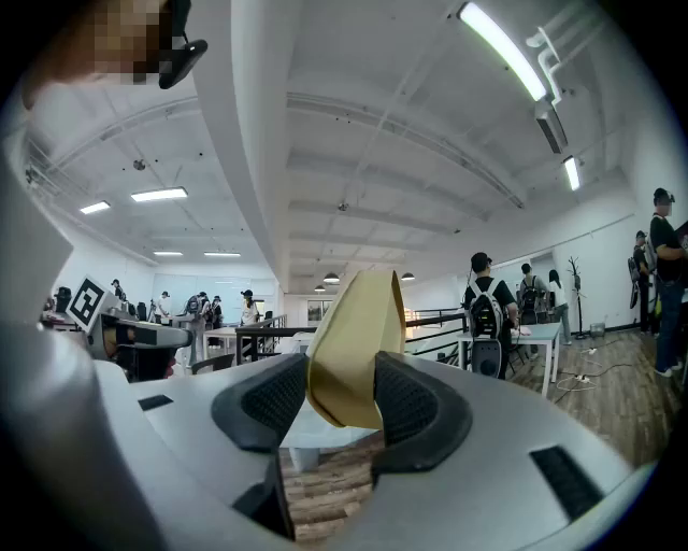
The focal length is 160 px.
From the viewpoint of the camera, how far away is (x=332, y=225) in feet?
15.595

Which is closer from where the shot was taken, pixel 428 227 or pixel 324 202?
pixel 324 202

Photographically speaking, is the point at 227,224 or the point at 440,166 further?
the point at 227,224

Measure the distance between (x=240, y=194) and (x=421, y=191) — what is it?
3.558 metres

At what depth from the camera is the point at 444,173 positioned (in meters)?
2.730

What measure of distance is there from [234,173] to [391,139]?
241.1 cm

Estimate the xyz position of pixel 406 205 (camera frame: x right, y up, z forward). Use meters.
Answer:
(1.741, 1.804, 4.004)

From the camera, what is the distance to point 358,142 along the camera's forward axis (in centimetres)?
223.2

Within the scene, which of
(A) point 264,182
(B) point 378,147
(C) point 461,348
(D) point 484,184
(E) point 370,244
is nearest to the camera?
(A) point 264,182

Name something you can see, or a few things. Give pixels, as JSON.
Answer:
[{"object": "container", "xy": [355, 347]}]

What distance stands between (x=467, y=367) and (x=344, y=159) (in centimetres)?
385.4

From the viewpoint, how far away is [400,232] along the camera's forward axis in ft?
18.157

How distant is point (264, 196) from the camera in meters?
1.624

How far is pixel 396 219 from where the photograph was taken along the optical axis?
4.607 m

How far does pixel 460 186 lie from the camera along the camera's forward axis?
3021 millimetres

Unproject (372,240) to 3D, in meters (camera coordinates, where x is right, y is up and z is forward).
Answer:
(1.151, 1.198, 5.997)

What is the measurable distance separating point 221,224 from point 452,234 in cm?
784.9

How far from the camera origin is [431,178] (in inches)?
114.27
